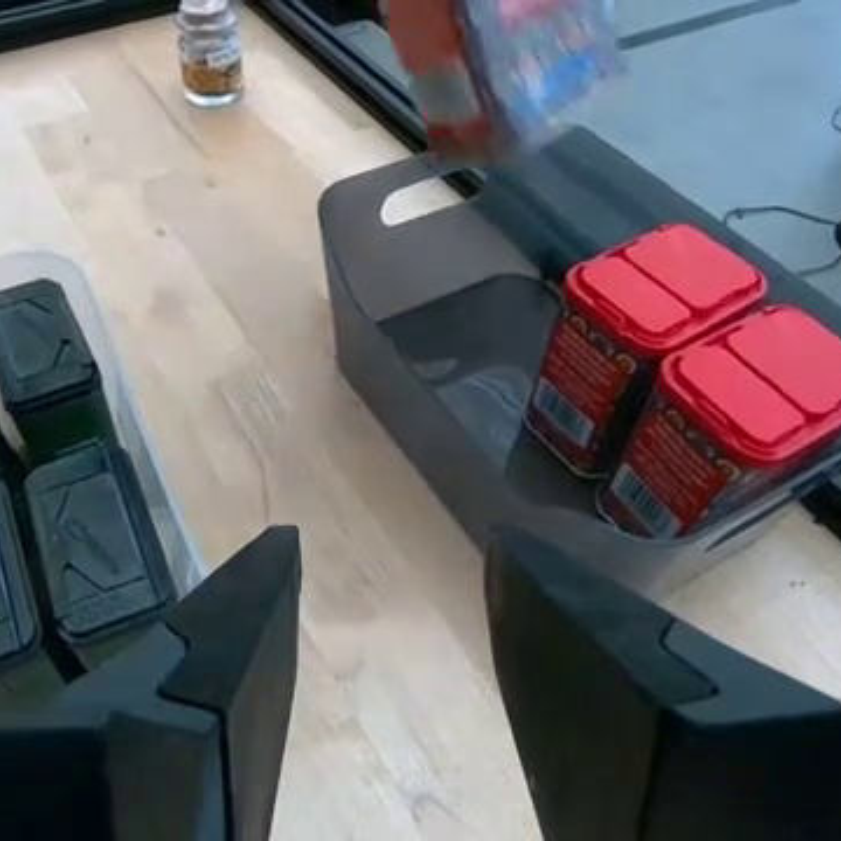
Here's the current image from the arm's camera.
From this photo, how wide is the dark grey tray? Measure in centimeters. -> I'd say 20.6 centimeters.
From where the camera stands, is the dark grey tray or the red-topped container at [666, 288] closer? -> The red-topped container, it seems.
